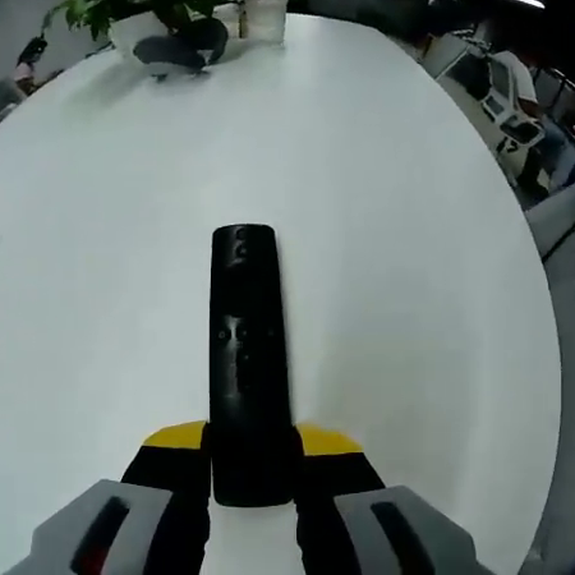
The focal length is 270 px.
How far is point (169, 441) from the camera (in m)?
0.084
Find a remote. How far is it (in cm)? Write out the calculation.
Pixel: (245, 345)
Opposite edges: (210, 368), (286, 363)
Size in the image = sqrt((286 - 210)**2 + (368 - 363)**2) = 76 px
Physical size ~ 3.7 cm
Depth = focal length * physical size / size in the image = 270 * 3.7 / 76 = 13.1 cm
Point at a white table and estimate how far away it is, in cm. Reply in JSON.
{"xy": [88, 294], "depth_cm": 15.9}
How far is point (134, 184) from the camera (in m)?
0.199
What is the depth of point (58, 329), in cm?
14.9
